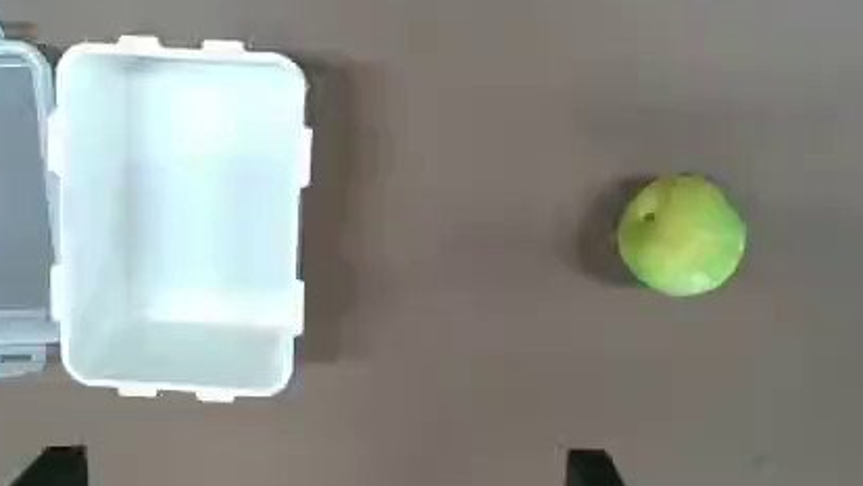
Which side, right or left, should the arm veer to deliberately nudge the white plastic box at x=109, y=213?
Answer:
Left
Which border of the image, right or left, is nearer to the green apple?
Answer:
Right
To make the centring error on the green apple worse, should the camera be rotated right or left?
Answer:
Left
